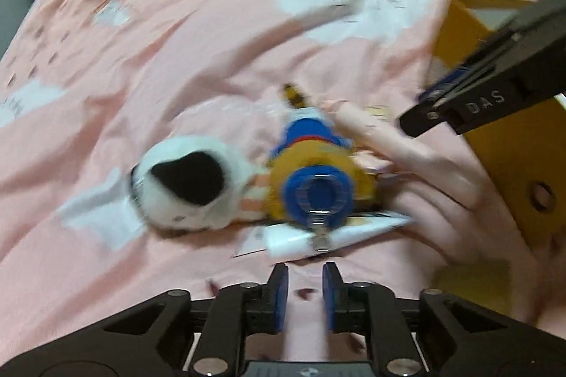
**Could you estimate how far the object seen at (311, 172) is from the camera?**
21.6 cm.

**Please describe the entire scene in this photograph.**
A small plush toy with a white and black head lies on a pink patterned fabric, beside a white tube and a pale pink tube-like object. Dark gripper jaws extend in from the bottom edge, and another dark device part marked "DAS" appears at the upper right. A yellowish-brown box-like object with a round hole stands along the right side.

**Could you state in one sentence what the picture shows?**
The picture shows a gripper facing a small plush toy and tube-like items lying on pink patterned fabric, with a yellowish-brown box-like object to the right.

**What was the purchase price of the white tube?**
The photo cannot show its price.

